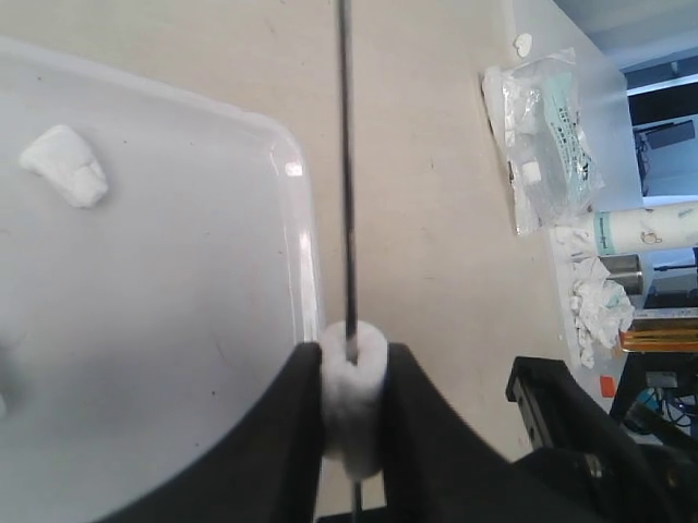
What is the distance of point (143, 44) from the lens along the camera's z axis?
24.0cm

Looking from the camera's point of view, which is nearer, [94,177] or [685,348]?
[94,177]

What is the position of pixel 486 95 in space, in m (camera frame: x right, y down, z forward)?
(0.162, -0.165, 0.627)

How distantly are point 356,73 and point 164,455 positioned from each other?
28.5 centimetres

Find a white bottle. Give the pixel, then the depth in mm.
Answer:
(644, 229), 764 mm

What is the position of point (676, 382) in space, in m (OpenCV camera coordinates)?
(0.770, 0.342, 1.269)

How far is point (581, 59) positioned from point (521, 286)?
0.843m

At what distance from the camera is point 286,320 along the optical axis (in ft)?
0.935

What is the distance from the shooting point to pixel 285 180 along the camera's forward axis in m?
0.298

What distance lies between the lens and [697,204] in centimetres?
74.2

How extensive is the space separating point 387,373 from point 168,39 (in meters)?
0.213

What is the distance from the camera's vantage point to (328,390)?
105 mm

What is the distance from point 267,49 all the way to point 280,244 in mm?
116

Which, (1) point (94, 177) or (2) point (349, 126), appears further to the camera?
(2) point (349, 126)

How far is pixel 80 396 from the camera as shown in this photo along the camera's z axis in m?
0.190

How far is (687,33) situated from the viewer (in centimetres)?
168.8

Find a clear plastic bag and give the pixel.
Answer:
[540, 131]

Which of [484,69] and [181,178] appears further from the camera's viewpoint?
[484,69]

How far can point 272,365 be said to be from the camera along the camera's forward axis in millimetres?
272

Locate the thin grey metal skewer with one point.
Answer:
[347,163]
